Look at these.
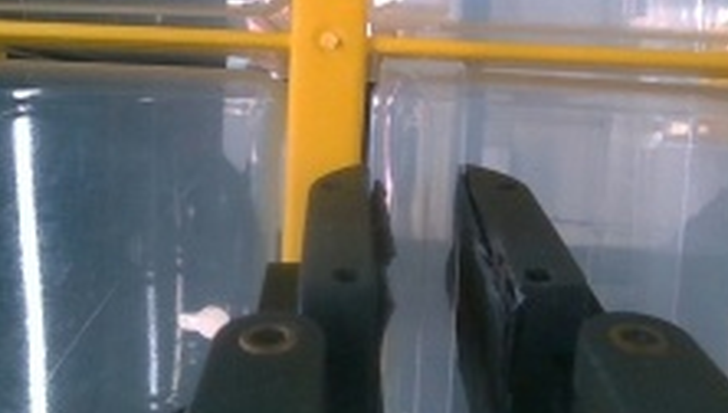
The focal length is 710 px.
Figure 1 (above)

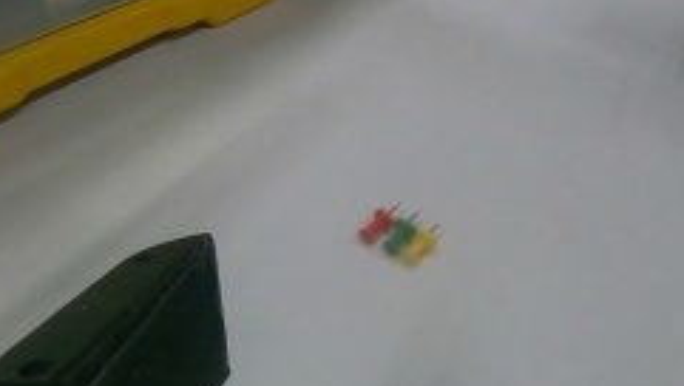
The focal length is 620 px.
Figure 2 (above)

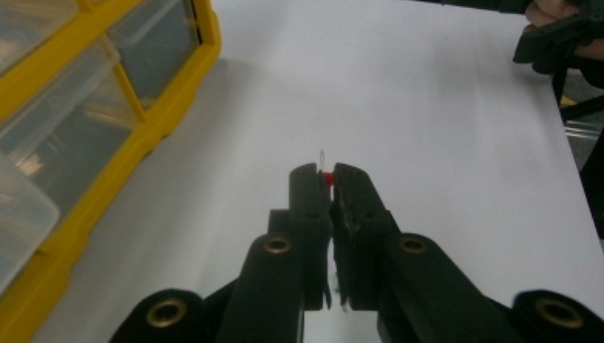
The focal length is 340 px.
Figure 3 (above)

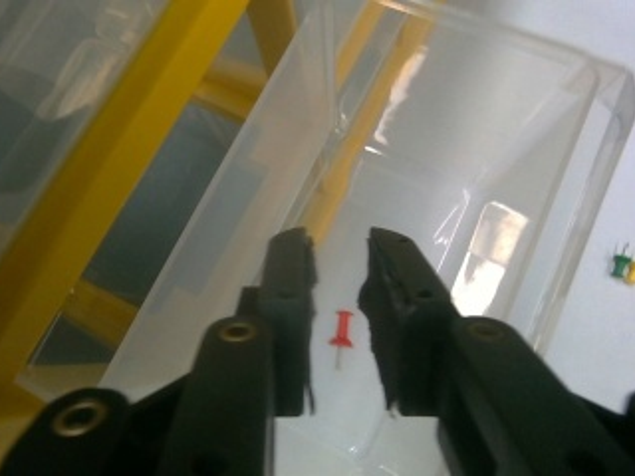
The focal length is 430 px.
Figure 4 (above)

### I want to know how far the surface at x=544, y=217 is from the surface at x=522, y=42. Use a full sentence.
Measured point to point, the surface at x=544, y=217 and the surface at x=522, y=42 are 5.3 inches apart.

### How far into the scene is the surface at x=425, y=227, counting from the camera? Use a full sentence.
In camera coordinates, the surface at x=425, y=227 has a depth of 11.5 inches.

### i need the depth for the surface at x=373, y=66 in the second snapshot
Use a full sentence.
The distance between the lens and the surface at x=373, y=66 in the second snapshot is 13.3 inches.

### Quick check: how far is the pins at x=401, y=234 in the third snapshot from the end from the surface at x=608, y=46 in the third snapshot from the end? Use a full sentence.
Taking depth into account, the pins at x=401, y=234 in the third snapshot from the end and the surface at x=608, y=46 in the third snapshot from the end are 8.7 inches apart.

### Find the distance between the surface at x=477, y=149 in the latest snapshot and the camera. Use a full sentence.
From where the picture was taken, the surface at x=477, y=149 in the latest snapshot is about 12.0 inches away.

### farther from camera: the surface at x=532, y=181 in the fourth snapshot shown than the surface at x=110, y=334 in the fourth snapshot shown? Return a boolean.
true

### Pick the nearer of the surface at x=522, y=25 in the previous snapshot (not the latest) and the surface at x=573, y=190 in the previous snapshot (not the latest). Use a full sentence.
From the camera's viewpoint, the closer of the surface at x=522, y=25 in the previous snapshot (not the latest) and the surface at x=573, y=190 in the previous snapshot (not the latest) is the surface at x=573, y=190 in the previous snapshot (not the latest).

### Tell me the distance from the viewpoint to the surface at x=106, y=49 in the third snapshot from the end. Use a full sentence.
The surface at x=106, y=49 in the third snapshot from the end lies at roughly 12.5 inches from the camera.

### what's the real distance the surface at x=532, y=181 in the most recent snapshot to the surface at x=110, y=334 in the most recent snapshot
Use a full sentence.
The distance from the surface at x=532, y=181 in the most recent snapshot to the surface at x=110, y=334 in the most recent snapshot is 10.8 inches.

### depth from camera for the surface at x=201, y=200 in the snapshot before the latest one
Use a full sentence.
The z-distance from the camera to the surface at x=201, y=200 in the snapshot before the latest one is 10.3 inches.

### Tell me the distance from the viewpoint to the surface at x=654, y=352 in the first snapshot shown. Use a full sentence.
The distance from the camera to the surface at x=654, y=352 in the first snapshot shown is 2.8 inches.

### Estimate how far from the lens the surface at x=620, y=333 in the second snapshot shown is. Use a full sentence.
The photo places the surface at x=620, y=333 in the second snapshot shown at a depth of 8.1 inches.

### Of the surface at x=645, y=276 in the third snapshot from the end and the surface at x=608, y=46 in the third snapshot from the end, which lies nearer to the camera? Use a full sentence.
Comparing the surface at x=645, y=276 in the third snapshot from the end and the surface at x=608, y=46 in the third snapshot from the end, the smaller distance from the camera belongs to the surface at x=645, y=276 in the third snapshot from the end.

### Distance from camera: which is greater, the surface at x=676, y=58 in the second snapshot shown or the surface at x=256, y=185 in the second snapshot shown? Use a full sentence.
Between the surface at x=676, y=58 in the second snapshot shown and the surface at x=256, y=185 in the second snapshot shown, the object deeper in the scene is the surface at x=676, y=58 in the second snapshot shown.

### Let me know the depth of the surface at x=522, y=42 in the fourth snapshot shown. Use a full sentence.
The range from the camera to the surface at x=522, y=42 in the fourth snapshot shown is 12.8 inches.

